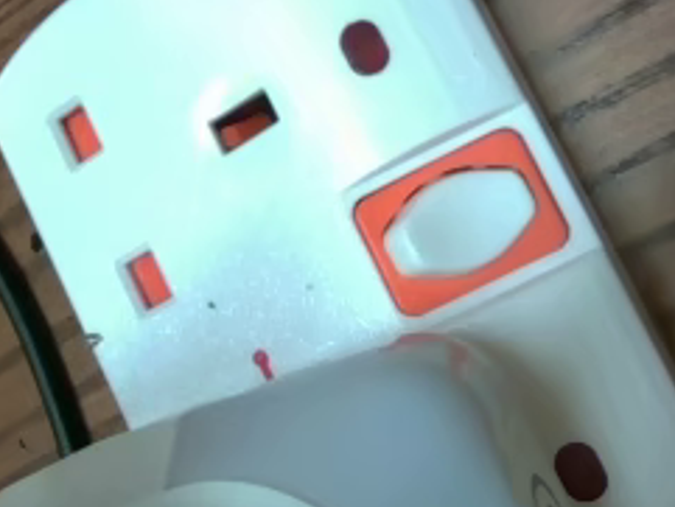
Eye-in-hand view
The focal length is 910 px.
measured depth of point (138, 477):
8.6cm.
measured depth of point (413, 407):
8.1cm.
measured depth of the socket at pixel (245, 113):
11.5cm.
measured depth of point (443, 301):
10.8cm.
